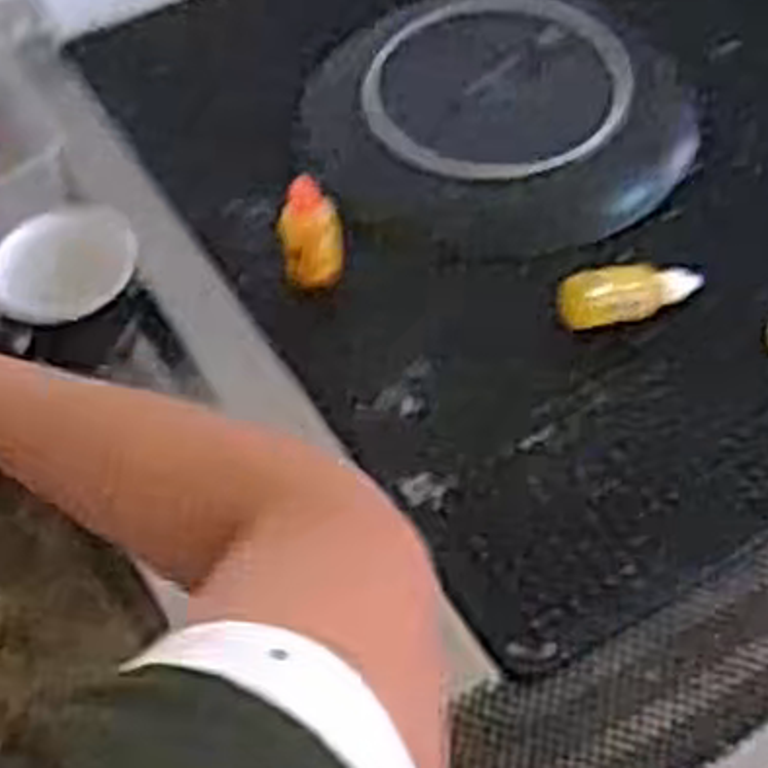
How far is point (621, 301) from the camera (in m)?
0.877
